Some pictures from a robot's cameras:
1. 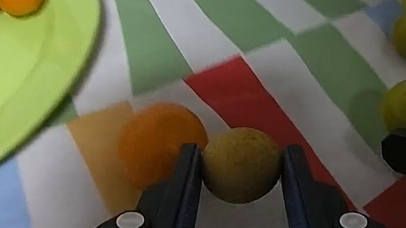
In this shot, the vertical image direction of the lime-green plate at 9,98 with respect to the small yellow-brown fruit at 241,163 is up.
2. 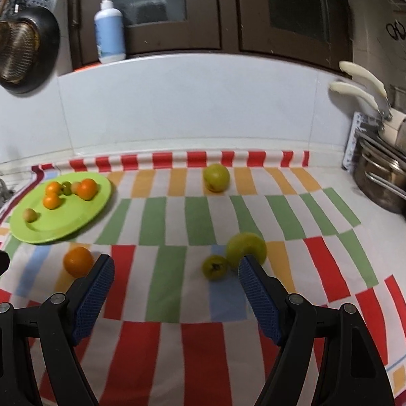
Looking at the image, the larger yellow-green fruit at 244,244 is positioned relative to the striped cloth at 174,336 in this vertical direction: up.
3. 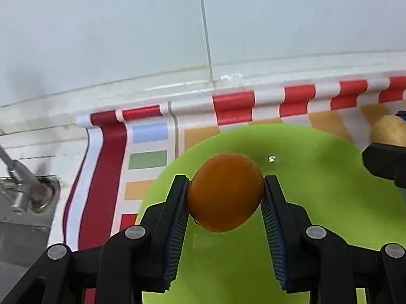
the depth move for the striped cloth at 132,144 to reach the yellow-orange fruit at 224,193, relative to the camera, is closer
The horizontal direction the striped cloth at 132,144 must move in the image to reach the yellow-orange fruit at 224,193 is right.
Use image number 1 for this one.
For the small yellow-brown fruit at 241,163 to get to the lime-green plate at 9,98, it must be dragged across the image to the left.
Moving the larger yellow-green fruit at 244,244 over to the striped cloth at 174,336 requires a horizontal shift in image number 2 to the left.
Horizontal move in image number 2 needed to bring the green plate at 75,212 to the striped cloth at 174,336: right.
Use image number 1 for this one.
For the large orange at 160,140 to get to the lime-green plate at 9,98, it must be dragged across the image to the left.
